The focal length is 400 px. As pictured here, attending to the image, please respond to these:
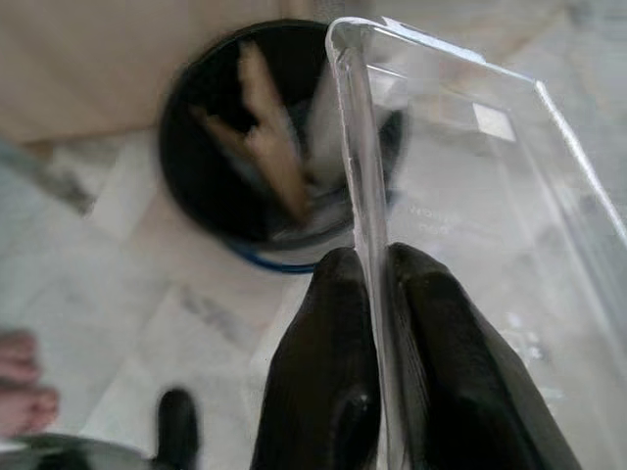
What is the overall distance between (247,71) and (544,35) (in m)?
0.720

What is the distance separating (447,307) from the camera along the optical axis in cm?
6.6

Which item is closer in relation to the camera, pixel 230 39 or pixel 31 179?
pixel 230 39

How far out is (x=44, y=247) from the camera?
796 mm

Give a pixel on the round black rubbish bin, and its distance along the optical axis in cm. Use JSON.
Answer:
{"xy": [211, 117], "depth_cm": 51.4}

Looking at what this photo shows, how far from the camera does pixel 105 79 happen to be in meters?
0.562

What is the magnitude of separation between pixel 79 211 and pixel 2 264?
18.8cm

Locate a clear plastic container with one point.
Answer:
[470, 205]

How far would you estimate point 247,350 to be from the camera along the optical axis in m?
0.681

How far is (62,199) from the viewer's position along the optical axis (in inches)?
32.11

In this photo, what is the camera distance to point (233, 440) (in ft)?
2.132

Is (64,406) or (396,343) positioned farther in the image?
(64,406)

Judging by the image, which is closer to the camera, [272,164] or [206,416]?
[272,164]

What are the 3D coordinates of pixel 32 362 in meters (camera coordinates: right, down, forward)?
(-0.504, 0.234, 0.708)

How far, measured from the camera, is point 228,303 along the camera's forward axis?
0.703 metres

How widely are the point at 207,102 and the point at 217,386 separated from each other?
1.509 feet

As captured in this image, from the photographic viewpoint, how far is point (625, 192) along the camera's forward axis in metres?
0.555

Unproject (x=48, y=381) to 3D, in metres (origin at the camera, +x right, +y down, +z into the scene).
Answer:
(-0.475, 0.267, 0.707)

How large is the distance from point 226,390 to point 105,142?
0.564 meters
